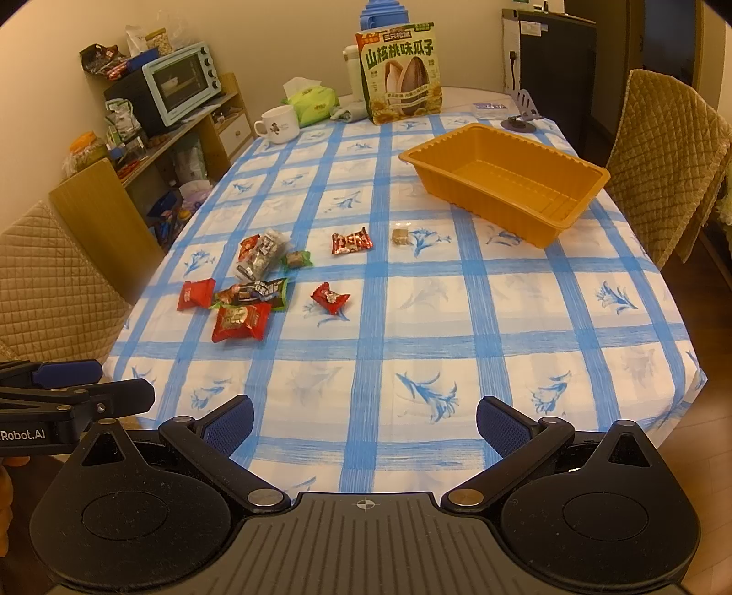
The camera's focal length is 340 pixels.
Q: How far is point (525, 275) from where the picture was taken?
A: About 14.9 inches.
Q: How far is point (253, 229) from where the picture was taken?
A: About 20.9 inches.
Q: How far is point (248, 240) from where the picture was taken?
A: About 18.9 inches.
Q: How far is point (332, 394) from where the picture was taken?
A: About 12.8 inches.
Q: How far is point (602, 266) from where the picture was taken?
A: About 14.5 inches.
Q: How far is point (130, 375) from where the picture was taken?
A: About 15.0 inches.
